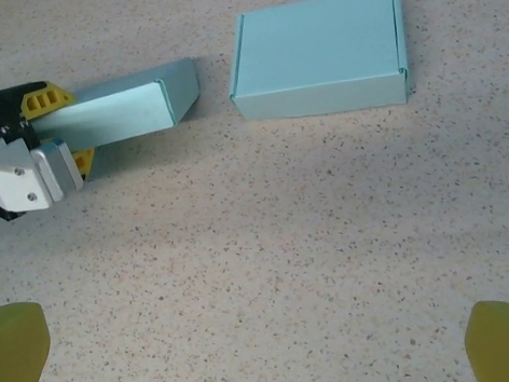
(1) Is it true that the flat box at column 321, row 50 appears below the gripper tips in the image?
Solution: No
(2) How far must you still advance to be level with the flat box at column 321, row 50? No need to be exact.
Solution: About 307 mm
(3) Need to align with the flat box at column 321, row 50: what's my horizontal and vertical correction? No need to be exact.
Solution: 60 mm right, 1 mm up
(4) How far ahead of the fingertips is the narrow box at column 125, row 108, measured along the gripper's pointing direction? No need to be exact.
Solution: About 273 mm
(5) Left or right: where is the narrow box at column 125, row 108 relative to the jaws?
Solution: Left
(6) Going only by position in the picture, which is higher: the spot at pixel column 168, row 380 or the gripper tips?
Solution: The gripper tips
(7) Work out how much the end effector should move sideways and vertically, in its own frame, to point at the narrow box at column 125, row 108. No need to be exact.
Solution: 107 mm left, 41 mm down
